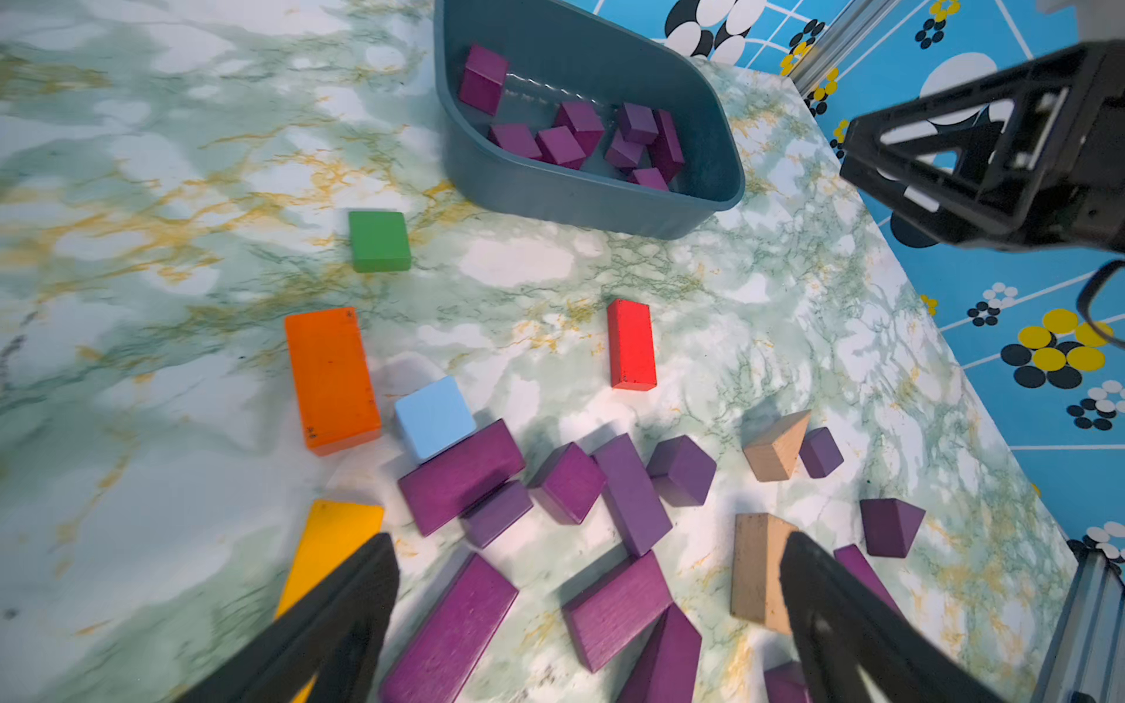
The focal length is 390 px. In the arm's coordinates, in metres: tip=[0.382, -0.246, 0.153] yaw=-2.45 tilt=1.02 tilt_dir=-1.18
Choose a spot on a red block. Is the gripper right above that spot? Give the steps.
Red block: pixel (630, 323)
Where the gripper would land: (474, 550)
Error right in the picture ~ 0.096 m
Error up in the picture ~ 0.138 m
Picture right, in the arm's axes = (cos(yaw), sin(yaw)) = (cos(-2.45), sin(-2.45)) = (-0.770, -0.638)
Picture up, in the arm's axes = (-sin(yaw), cos(yaw)) = (0.638, -0.770)
Move = error right * picture right + error up * picture up = 0.096 * (-0.770, -0.638) + 0.138 * (0.638, -0.770) = (0.014, -0.168) m
Target = tip + move = (0.382, -0.246) + (0.014, -0.168) = (0.396, -0.414) m
Distance to move = sqrt(0.014**2 + (-0.168)**2) = 0.169 m
Lined up (within 0.02 m)? 0.169 >= 0.02, so no
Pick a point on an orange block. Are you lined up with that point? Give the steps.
Orange block: pixel (341, 423)
Where the gripper would land: (474, 550)
Error right in the picture ~ -0.068 m
Error up in the picture ~ 0.048 m
Picture right, in the arm's axes = (cos(yaw), sin(yaw)) = (cos(-2.45), sin(-2.45)) = (-0.770, -0.638)
Picture up, in the arm's axes = (-sin(yaw), cos(yaw)) = (0.638, -0.770)
Move = error right * picture right + error up * picture up = -0.068 * (-0.770, -0.638) + 0.048 * (0.638, -0.770) = (0.083, 0.006) m
Target = tip + move = (0.382, -0.246) + (0.083, 0.006) = (0.465, -0.240) m
Distance to move = sqrt(0.083**2 + 0.006**2) = 0.083 m
Lined up (within 0.02 m)? 0.083 >= 0.02, so no
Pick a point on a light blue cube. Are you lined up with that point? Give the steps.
Light blue cube: pixel (435, 418)
Where the gripper would land: (474, 550)
Error right in the picture ~ -0.028 m
Error up in the picture ~ 0.053 m
Picture right, in the arm's axes = (cos(yaw), sin(yaw)) = (cos(-2.45), sin(-2.45)) = (-0.770, -0.638)
Picture up, in the arm's axes = (-sin(yaw), cos(yaw)) = (0.638, -0.770)
Move = error right * picture right + error up * picture up = -0.028 * (-0.770, -0.638) + 0.053 * (0.638, -0.770) = (0.055, -0.023) m
Target = tip + move = (0.382, -0.246) + (0.055, -0.023) = (0.437, -0.269) m
Distance to move = sqrt(0.055**2 + (-0.023)**2) = 0.060 m
Lined up (within 0.02 m)? 0.060 >= 0.02, so no
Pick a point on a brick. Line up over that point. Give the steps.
Brick: pixel (623, 604)
Where the gripper would land: (474, 550)
Error right in the picture ~ 0.086 m
Error up in the picture ~ -0.025 m
Picture right, in the arm's axes = (cos(yaw), sin(yaw)) = (cos(-2.45), sin(-2.45)) = (-0.770, -0.638)
Picture up, in the arm's axes = (-sin(yaw), cos(yaw)) = (0.638, -0.770)
Move = error right * picture right + error up * picture up = 0.086 * (-0.770, -0.638) + (-0.025) * (0.638, -0.770) = (-0.082, -0.036) m
Target = tip + move = (0.382, -0.246) + (-0.082, -0.036) = (0.300, -0.282) m
Distance to move = sqrt((-0.082)**2 + (-0.036)**2) = 0.090 m
Lined up to begin with (within 0.02 m)? 0.090 >= 0.02, so no
